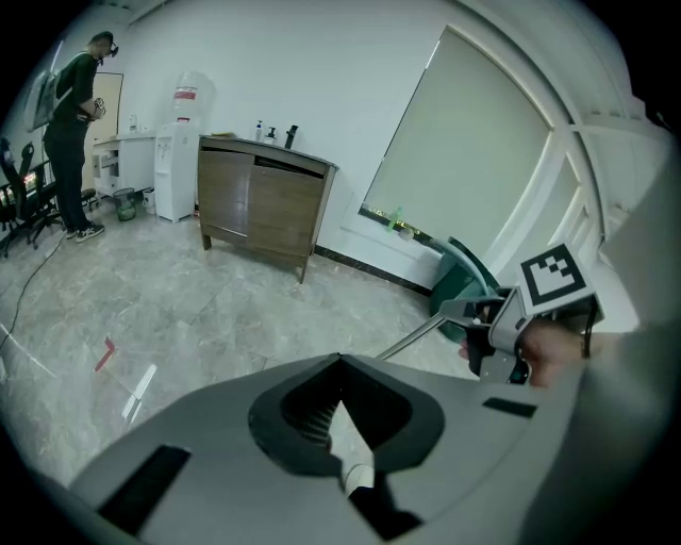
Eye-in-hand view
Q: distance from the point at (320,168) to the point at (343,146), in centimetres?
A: Somewhere around 53.0cm.
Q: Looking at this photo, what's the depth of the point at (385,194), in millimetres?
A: It's roughly 1304mm from the lens.
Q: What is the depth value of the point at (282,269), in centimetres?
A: Depth: 115.6cm.
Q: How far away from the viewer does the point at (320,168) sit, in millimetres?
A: Looks like 692mm.
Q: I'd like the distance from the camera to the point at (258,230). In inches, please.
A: Its depth is about 34.1in.
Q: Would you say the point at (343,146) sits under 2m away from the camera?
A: Yes
